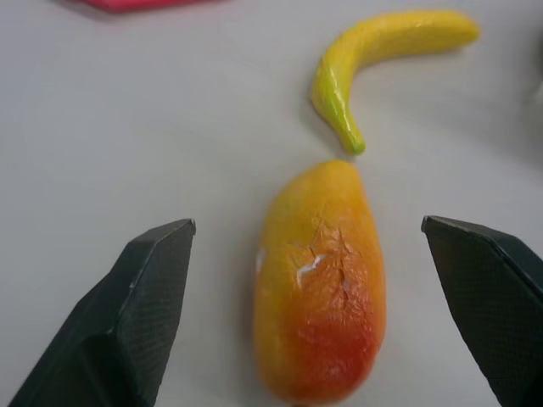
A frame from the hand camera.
Q: what is distance of pixel (148, 254) to the camera
Report lengths in centimetres. Roughly is fine. Digits only.
A: 7
Q: Where in the image can you see the mango? If something is missing from the image, reply null.
A: (321, 284)
Q: From the camera, how far is pixel (163, 302), in centimetres? Roughly is fine. Digits only.
A: 7
